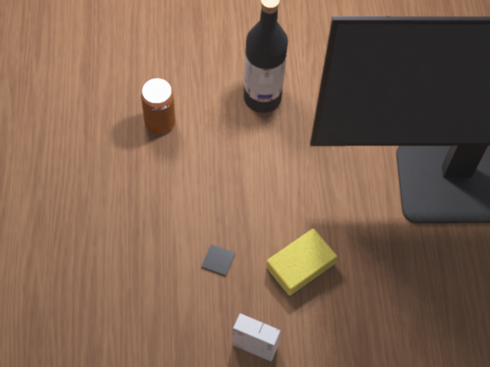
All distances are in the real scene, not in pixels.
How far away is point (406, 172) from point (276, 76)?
304 mm

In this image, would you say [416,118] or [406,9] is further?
[406,9]

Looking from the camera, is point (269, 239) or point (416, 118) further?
point (269, 239)

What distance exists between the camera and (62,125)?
1.847m

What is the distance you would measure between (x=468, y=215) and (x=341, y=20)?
57.9cm

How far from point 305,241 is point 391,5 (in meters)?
0.594

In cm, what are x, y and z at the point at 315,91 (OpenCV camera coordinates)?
(13.9, -18.3, 189.8)

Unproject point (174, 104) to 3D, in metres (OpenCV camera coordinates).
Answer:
(-0.137, -0.155, 1.876)

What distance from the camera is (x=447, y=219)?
1.765 m

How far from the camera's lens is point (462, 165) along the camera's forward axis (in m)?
1.763

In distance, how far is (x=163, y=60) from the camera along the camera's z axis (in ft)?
6.310

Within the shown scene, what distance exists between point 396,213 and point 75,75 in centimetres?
68.4

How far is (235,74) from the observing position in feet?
6.272

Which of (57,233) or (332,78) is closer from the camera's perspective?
(332,78)

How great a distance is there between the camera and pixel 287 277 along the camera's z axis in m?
1.672

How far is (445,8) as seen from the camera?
2002 mm

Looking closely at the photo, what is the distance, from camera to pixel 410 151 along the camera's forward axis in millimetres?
1829
